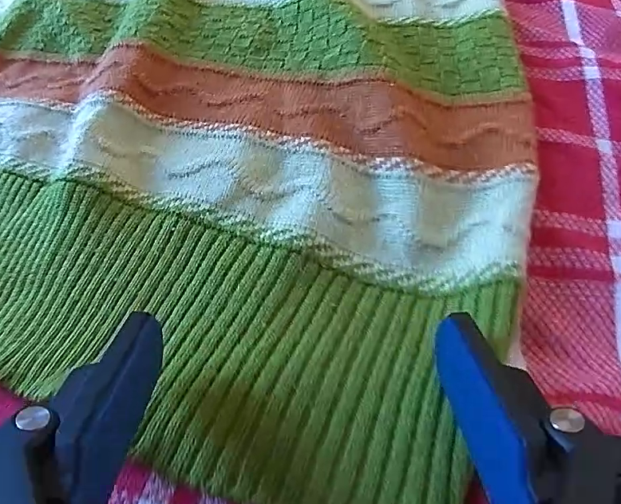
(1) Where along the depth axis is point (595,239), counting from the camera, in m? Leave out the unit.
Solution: 0.148
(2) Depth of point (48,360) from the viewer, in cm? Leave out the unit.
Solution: 13.4
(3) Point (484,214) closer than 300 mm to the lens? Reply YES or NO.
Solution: YES
